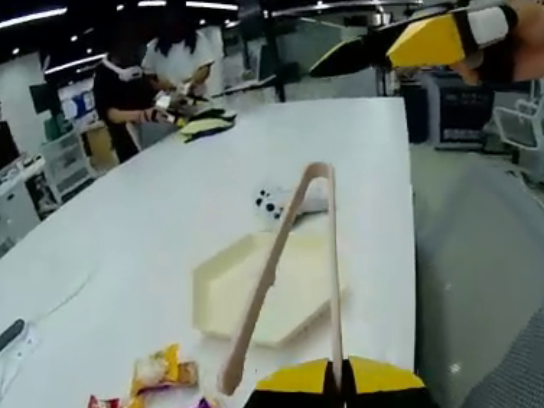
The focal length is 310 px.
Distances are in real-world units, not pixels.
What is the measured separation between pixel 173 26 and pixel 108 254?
5.451 ft

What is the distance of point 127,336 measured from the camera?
1.241ft

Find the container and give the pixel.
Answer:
(260,287)

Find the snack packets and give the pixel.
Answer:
(159, 369)

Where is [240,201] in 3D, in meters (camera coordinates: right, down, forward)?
(-0.071, -0.007, 0.681)

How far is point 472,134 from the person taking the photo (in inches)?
92.01

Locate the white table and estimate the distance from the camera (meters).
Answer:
(123,251), 0.590 meters

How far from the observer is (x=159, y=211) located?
2.395ft

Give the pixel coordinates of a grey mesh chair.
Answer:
(520, 338)

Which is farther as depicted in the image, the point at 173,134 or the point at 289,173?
the point at 173,134

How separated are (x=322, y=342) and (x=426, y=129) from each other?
10.064 feet

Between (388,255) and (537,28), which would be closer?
(537,28)

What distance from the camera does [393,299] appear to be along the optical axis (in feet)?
1.15

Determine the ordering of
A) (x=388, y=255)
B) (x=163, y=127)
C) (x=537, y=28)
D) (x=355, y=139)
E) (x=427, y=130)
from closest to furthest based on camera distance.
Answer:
(x=537, y=28) < (x=388, y=255) < (x=355, y=139) < (x=163, y=127) < (x=427, y=130)

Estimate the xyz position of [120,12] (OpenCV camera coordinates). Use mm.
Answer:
(-2637, -3061, 3810)

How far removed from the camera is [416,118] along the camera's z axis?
2.82 m

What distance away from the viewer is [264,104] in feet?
6.03

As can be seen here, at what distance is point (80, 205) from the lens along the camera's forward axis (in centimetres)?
92.9

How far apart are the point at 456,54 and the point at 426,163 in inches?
102.98

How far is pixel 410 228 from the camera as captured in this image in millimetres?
471

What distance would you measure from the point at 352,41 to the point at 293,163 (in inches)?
24.63
